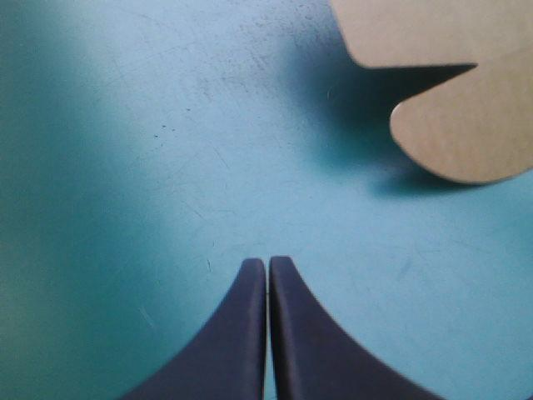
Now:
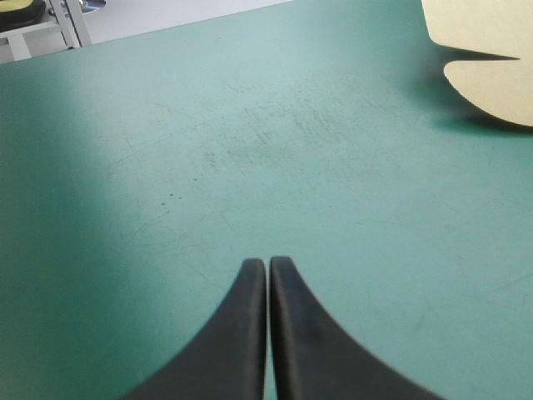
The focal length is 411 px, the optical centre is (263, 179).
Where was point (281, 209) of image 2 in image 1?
[278, 146]
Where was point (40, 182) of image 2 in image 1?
[25, 107]
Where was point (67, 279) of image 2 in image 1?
[65, 214]
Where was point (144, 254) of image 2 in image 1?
[139, 190]
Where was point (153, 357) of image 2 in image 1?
[154, 292]
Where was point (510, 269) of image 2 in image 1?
[498, 215]
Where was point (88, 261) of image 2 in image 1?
[84, 196]
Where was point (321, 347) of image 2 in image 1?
on the gripper
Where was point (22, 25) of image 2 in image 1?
out of view
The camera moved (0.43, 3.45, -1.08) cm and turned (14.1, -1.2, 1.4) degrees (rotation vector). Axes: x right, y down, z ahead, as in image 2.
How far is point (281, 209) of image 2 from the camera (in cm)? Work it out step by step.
In image 1: (278, 146)
Lens distortion: small
Corrected for the turn = (278, 146) rotated by (-14.1, 1.2, -1.4) degrees = (287, 247)
Shift in y = 247 − 209 = 38 px
Pixels from centre = 247 − 179 = 68 px
Depth = (focal length × move down − pixels from centre × move ahead) / shift = (411 × 3.45 − 68 × (-1.08)) / 38 = (1417.95 − (-73.44)) / 38 = 1491.39 / 38 = 39.2 cm
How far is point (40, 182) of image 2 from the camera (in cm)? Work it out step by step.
In image 1: (25, 107)
Lens distortion: small
Corrected for the turn = (25, 107) rotated by (-14.1, 1.2, -1.4) degrees = (38, 215)
Shift in y = 215 − 182 = 33 px
Pixels from centre = 215 − 179 = 36 px
Depth = (focal length × move down − pixels from centre × move ahead) / shift = (411 × 3.45 − 36 × (-1.08)) / 33 = (1417.95 − (-38.88)) / 33 = 1456.83 / 33 = 44.1 cm
